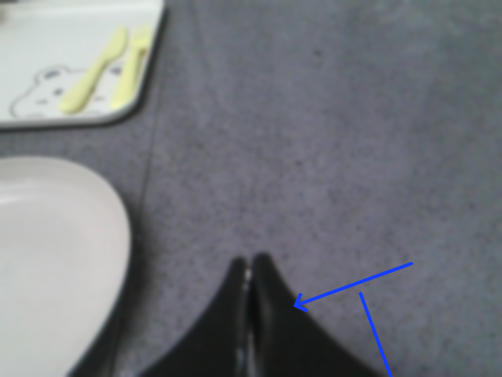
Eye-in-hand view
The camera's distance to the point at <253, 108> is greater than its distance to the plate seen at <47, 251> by one hundred one millimetres.
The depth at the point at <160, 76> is four hundred fifteen millimetres.
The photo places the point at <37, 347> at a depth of two hundred twenty-two millimetres.
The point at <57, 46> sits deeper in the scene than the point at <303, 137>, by one hundred twenty-eight millimetres.
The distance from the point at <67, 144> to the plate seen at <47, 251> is one hundred sixteen millimetres.
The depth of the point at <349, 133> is three hundred thirty-eight millimetres.
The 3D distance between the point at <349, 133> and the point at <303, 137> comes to forty millimetres.
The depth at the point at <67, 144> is three hundred forty-eight millimetres.
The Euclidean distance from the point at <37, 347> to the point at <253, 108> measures two hundred fifty-two millimetres.
